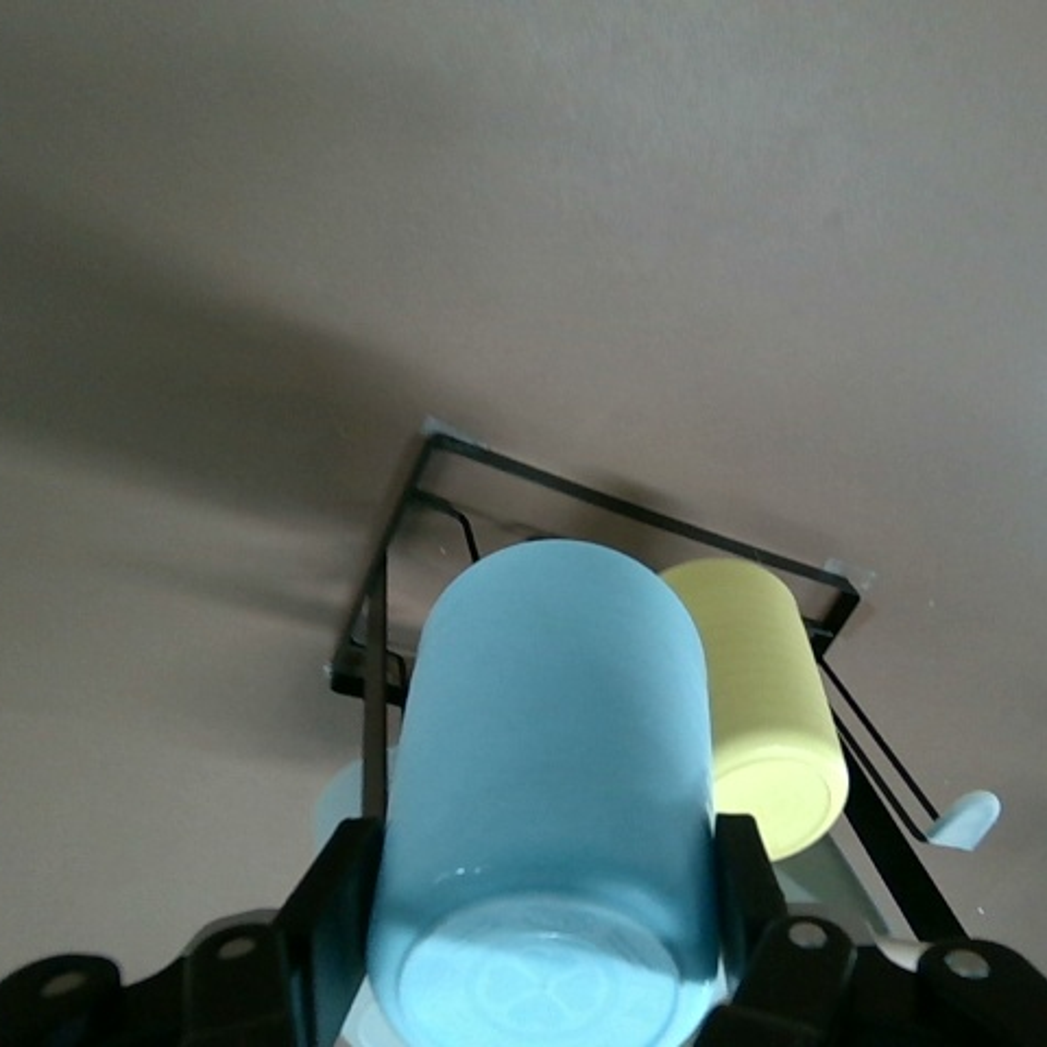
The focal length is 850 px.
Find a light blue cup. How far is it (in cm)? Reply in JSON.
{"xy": [544, 915], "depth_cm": 12.0}
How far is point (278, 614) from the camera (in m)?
0.376
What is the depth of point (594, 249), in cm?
32.8
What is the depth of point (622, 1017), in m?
0.126
